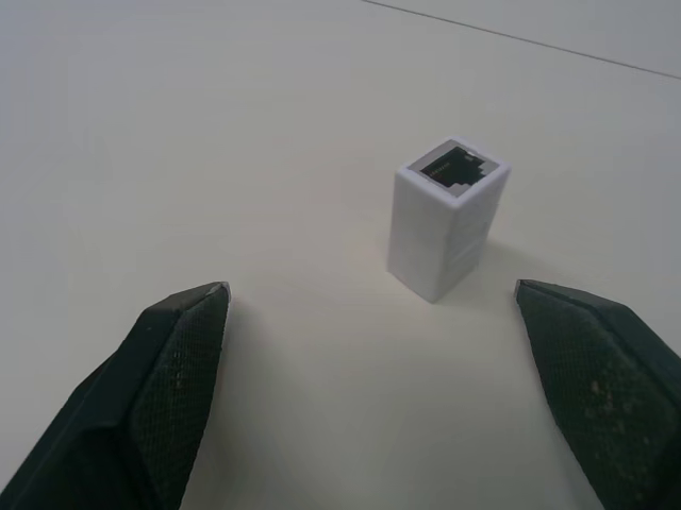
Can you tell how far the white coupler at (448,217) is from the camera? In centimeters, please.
I'd say 8.7 centimeters.
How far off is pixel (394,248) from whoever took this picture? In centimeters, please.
Looks like 10.6 centimeters.
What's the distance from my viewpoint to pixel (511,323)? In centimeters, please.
10.6 centimeters from the camera.
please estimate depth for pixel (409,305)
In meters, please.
About 0.109 meters from the camera.
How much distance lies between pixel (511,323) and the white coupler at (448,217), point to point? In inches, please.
It's about 1.5 inches.
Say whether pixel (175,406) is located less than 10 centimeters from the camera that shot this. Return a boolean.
true
